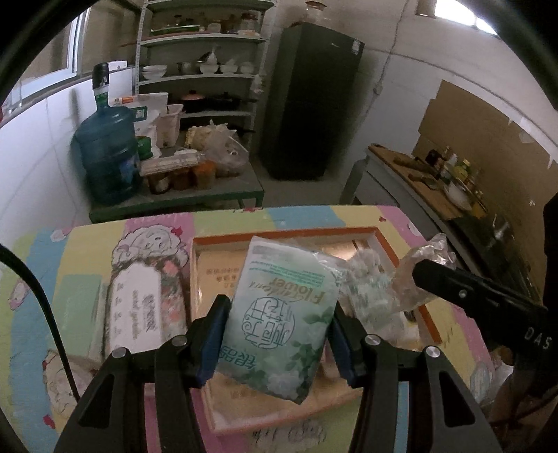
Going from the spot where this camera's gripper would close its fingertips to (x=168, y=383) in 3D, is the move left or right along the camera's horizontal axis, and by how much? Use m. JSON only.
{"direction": "left", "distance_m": 0.034}

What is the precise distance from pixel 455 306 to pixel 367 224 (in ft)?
0.82

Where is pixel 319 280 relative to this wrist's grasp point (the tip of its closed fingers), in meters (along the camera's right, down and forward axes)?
(0.021, -0.017, -0.027)

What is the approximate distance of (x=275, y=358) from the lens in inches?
3.46

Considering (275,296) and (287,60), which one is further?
(287,60)

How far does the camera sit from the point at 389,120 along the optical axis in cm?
132.5

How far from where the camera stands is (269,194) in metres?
1.76

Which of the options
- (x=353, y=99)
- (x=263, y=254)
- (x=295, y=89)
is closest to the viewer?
(x=263, y=254)

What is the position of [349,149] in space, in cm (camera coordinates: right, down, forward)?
(69.4, -90.5, 183.8)

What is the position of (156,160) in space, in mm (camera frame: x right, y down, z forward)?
(-503, -346, 743)

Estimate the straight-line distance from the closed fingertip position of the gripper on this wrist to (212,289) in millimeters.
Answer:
143

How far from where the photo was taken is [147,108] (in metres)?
0.78

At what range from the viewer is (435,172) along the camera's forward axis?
3.139ft

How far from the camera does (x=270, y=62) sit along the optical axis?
138.9cm

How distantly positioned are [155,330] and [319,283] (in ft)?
0.47

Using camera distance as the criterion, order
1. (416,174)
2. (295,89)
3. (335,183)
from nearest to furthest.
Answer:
(416,174) < (295,89) < (335,183)

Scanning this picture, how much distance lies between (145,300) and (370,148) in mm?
1148

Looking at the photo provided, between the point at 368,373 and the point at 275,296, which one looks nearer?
the point at 368,373

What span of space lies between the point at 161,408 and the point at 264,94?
213.4 centimetres

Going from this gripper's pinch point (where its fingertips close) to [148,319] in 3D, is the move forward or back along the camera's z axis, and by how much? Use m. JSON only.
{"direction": "forward", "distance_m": 0.023}

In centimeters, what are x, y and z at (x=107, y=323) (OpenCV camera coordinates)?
(-15.7, 7.4, 14.1)

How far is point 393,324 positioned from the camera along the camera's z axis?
189 mm

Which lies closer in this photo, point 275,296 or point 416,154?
point 275,296

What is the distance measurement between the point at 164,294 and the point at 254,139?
207.0 centimetres

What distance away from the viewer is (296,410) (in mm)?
168

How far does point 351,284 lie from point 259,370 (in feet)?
0.54

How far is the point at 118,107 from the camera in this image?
523 millimetres
